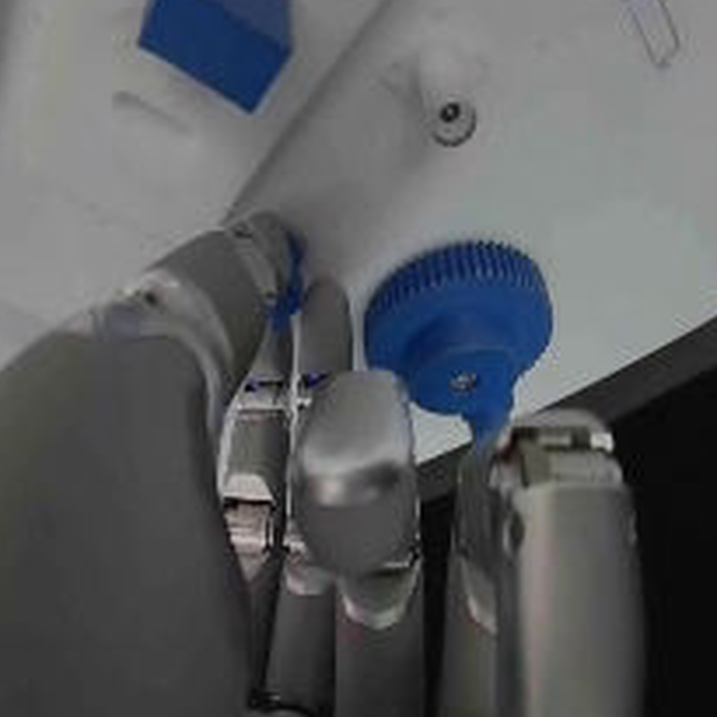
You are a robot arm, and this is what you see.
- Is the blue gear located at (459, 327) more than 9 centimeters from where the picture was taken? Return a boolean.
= true
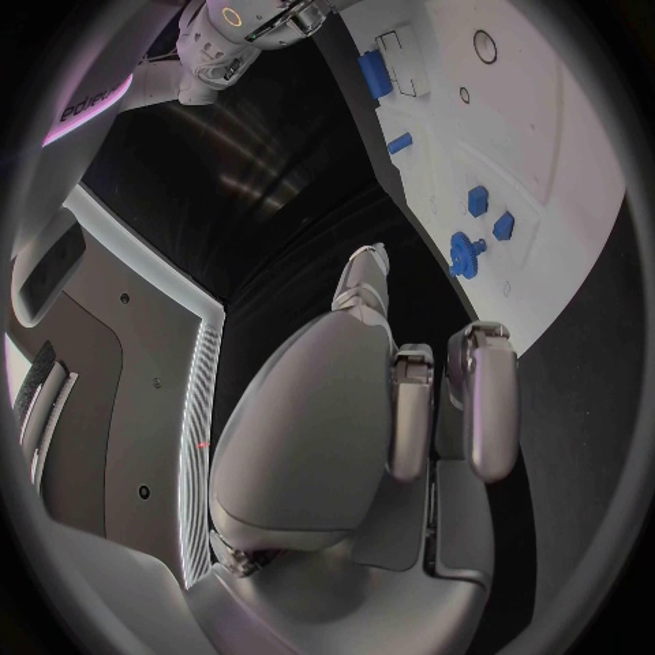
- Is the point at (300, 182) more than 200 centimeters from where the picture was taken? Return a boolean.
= false
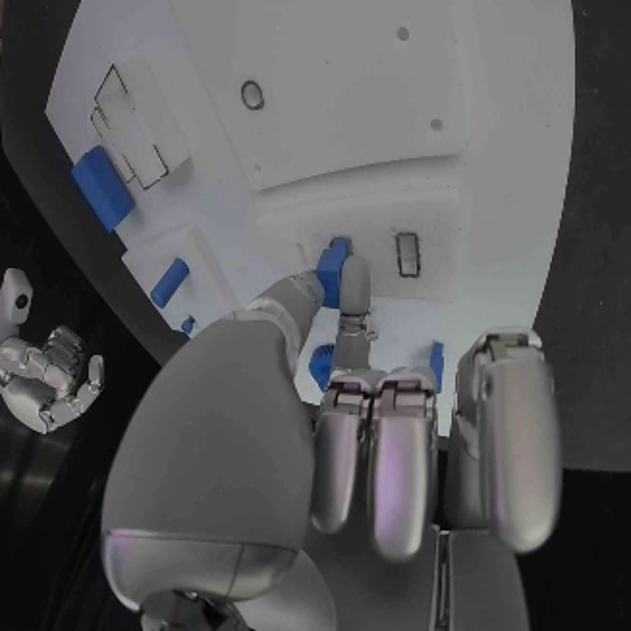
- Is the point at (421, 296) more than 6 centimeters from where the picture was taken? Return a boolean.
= true
